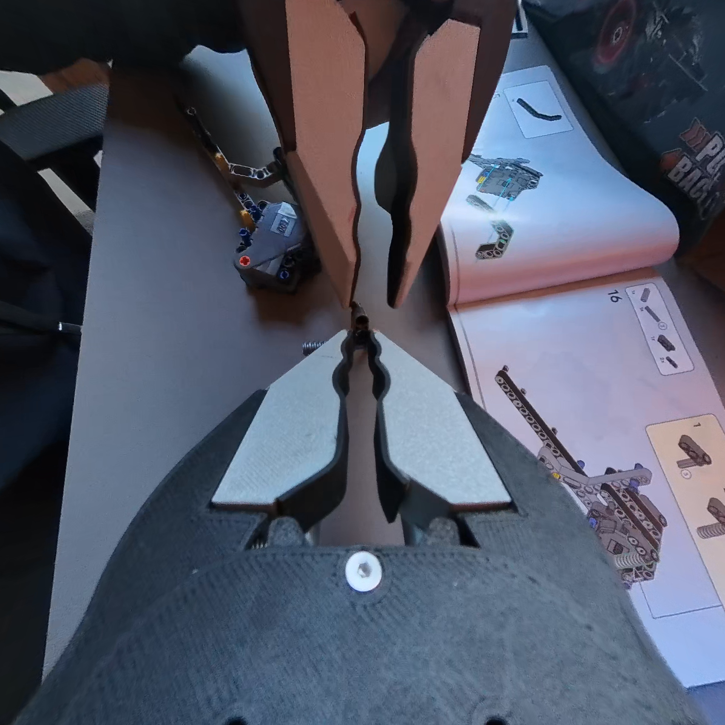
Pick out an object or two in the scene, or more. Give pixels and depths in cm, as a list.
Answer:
- dark set box [647, 78]: 17.8 cm
- part-built model [270, 243]: 17.6 cm

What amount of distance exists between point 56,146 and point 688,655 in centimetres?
68.2

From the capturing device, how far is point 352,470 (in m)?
0.169

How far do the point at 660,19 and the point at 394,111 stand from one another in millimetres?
179

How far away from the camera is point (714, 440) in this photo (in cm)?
15.8

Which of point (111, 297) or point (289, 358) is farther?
point (111, 297)

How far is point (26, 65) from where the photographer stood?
244mm

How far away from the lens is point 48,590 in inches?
9.20

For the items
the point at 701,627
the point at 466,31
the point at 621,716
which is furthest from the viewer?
the point at 701,627

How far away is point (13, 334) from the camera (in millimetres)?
226

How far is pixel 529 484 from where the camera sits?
6.8cm

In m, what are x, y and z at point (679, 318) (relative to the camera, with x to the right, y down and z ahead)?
(0.182, -0.025, 0.175)

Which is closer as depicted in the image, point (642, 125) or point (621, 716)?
point (621, 716)

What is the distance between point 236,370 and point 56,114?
46.8 centimetres

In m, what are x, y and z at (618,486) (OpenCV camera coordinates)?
(0.131, 0.064, 0.155)

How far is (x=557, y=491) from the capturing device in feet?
0.219

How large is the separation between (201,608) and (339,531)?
0.127 m

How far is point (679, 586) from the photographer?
5.62 inches
